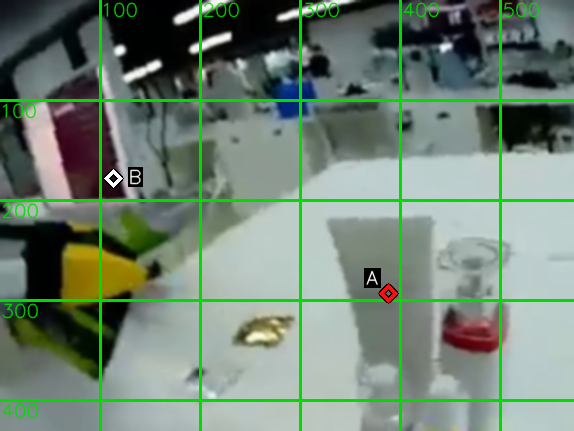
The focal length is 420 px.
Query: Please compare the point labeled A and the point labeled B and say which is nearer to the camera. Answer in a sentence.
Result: The closer one is the point labeled A.
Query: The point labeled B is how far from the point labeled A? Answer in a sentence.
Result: I get 515 millimeters.
